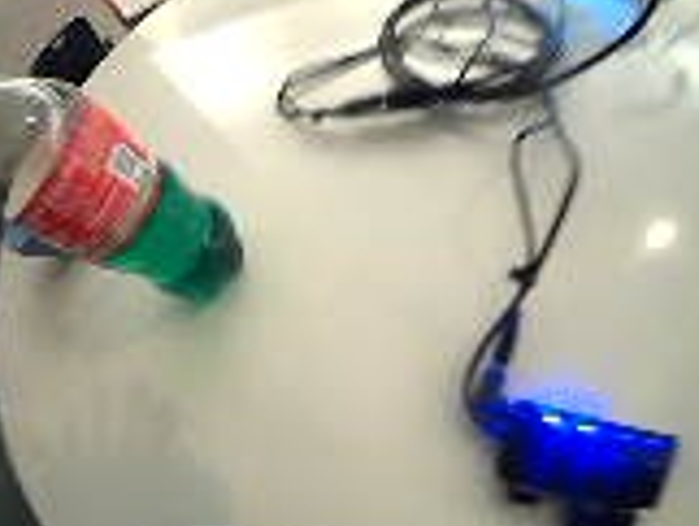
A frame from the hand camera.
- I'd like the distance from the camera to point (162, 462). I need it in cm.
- 19.8 cm.
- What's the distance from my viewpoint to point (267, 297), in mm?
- 219 mm.
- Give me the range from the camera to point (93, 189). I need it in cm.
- 12.0 cm.
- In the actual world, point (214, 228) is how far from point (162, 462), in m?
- 0.177 m.
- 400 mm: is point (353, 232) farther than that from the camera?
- Nope.
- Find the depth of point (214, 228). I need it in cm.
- 20.8 cm.
